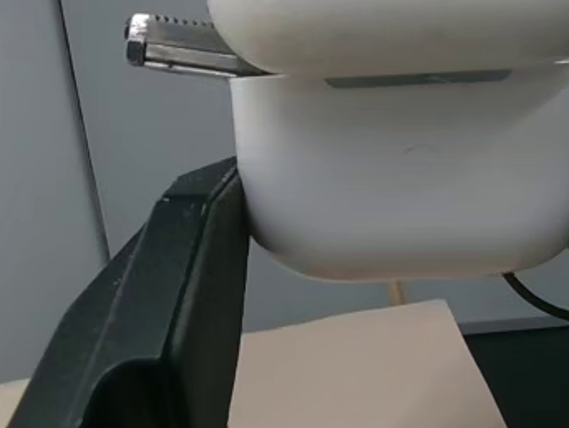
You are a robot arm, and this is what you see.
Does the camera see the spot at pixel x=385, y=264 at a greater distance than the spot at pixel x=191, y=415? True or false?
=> True.
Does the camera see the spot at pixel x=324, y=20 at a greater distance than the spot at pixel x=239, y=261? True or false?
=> False.
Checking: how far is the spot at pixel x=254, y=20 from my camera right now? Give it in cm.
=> 7.1 centimetres.
